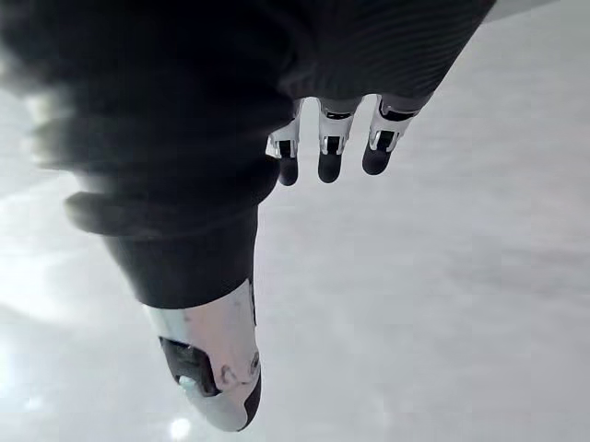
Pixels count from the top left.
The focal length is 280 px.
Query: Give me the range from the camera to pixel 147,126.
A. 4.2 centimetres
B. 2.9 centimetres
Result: A.
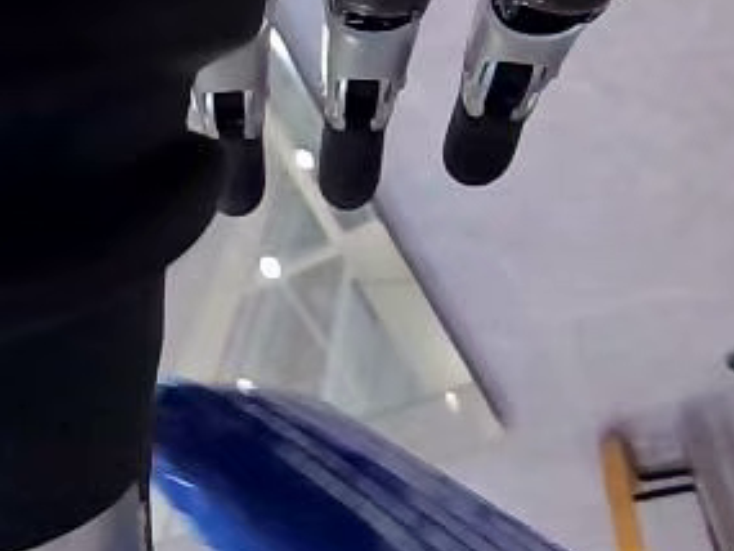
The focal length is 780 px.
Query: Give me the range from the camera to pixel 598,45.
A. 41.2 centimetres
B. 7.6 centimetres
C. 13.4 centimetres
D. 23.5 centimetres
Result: A.
